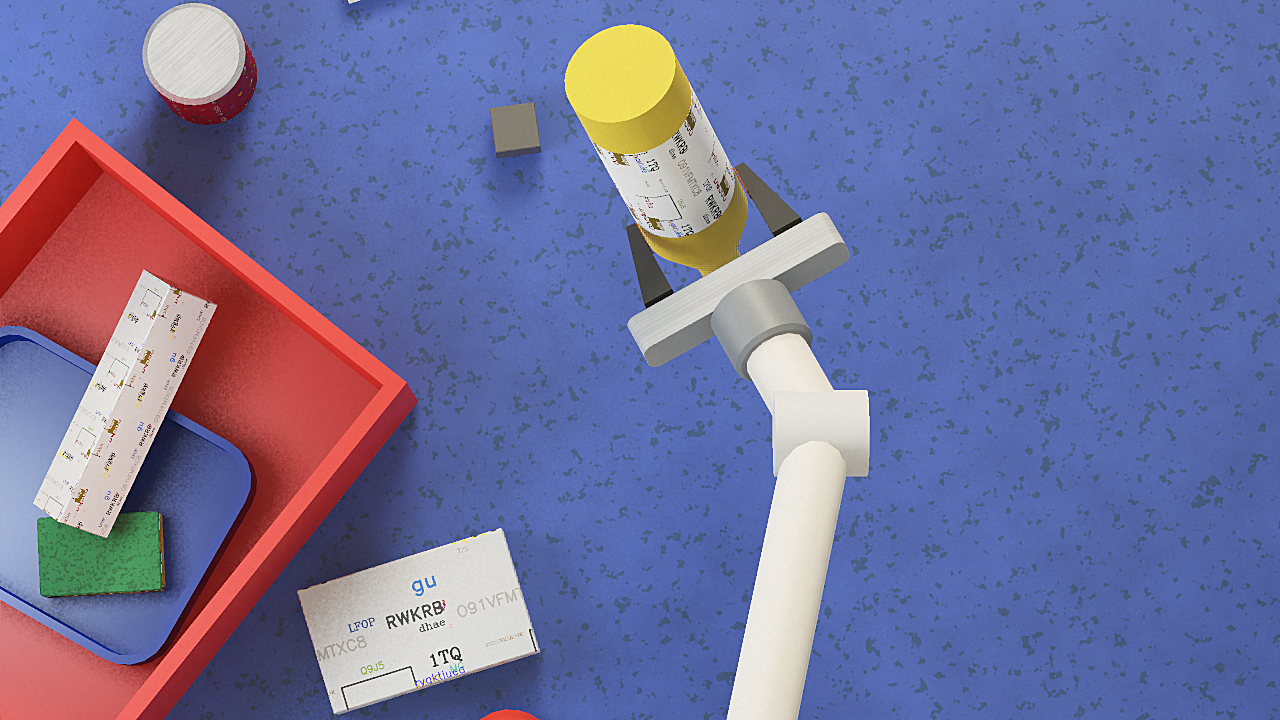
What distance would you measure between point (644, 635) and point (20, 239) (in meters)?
0.538

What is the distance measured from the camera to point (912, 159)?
3.276 metres

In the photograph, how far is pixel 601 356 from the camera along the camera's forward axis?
3263mm

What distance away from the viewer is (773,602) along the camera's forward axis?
111.08 inches

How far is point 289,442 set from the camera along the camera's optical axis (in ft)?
10.675

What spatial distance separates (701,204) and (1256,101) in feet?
1.685

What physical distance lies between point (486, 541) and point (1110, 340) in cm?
48.6

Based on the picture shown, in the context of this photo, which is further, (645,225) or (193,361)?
(193,361)

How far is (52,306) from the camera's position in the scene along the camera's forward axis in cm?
326.2

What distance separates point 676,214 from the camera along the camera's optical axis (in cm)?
299.1

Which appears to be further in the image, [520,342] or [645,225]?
[520,342]

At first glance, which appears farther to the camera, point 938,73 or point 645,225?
point 938,73

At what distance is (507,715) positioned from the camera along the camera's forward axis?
319.1 cm

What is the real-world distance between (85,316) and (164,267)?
68 mm

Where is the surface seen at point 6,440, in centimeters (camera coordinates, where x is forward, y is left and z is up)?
(325.1, 46.6, -5.9)

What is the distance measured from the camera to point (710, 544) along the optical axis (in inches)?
127.99

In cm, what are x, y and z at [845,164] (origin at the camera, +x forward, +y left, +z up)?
(327.6, -15.2, 14.5)
